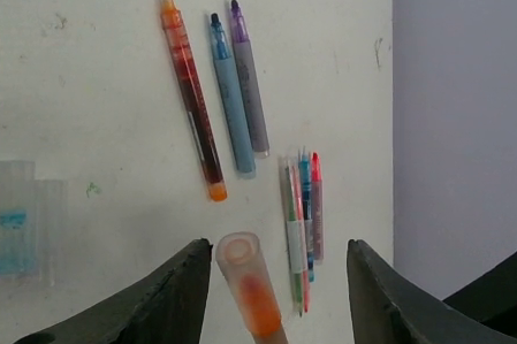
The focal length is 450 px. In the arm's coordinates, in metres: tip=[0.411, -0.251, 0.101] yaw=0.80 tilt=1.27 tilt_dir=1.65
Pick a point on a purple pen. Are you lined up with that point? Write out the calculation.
Purple pen: pixel (241, 38)
Spot straight below the gripper: (83, 222)
Offset right in the image ≈ 0.110 m
Offset up in the image ≈ 0.100 m
Image right, in the arm's axes = (cos(yaw), sin(yaw)) = (cos(0.80), sin(0.80)) = (0.697, 0.717)
Image up, in the arm's axes = (-sin(yaw), cos(yaw)) = (-0.717, 0.697)
Move = offset right * image right + offset up * image up = 0.110 * (0.697, 0.717) + 0.100 * (-0.717, 0.697) = (0.005, 0.149) m
Target = tip + move = (0.411, -0.251) + (0.005, 0.149) = (0.416, -0.102) m
Length of the move = sqrt(0.005^2 + 0.149^2) = 0.149 m
Lined up (within 0.02 m)? 0.149 >= 0.02, so no
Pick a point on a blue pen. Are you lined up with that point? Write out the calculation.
Blue pen: pixel (227, 78)
Spot straight below the gripper: (83, 222)
Offset right in the image ≈ 0.097 m
Offset up in the image ≈ 0.073 m
Image right, in the arm's axes = (cos(yaw), sin(yaw)) = (cos(0.80), sin(0.80)) = (0.697, 0.717)
Image up, in the arm's axes = (-sin(yaw), cos(yaw)) = (-0.717, 0.697)
Move = offset right * image right + offset up * image up = 0.097 * (0.697, 0.717) + 0.073 * (-0.717, 0.697) = (0.015, 0.120) m
Target = tip + move = (0.411, -0.251) + (0.015, 0.120) = (0.426, -0.131) m
Length of the move = sqrt(0.015^2 + 0.120^2) = 0.121 m
Lined up (within 0.02 m)? 0.121 >= 0.02, so no
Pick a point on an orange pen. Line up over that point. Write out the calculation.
Orange pen: pixel (241, 260)
Spot straight below the gripper: (83, 222)
Offset right in the image ≈ -0.018 m (measured in the arm's xy plane; from this camera angle, the point appears right of the landing spot)
Offset up in the image ≈ -0.001 m
Image right, in the arm's axes = (cos(yaw), sin(yaw)) = (cos(0.80), sin(0.80)) = (0.697, 0.717)
Image up, in the arm's axes = (-sin(yaw), cos(yaw)) = (-0.717, 0.697)
Move = offset right * image right + offset up * image up = -0.018 * (0.697, 0.717) + (-0.001) * (-0.717, 0.697) = (-0.012, -0.014) m
Target = tip + move = (0.411, -0.251) + (-0.012, -0.014) = (0.399, -0.265) m
Length of the move = sqrt((-0.012)^2 + (-0.014)^2) = 0.018 m
Lined up already (within 0.02 m)? 0.018 < 0.02, so yes
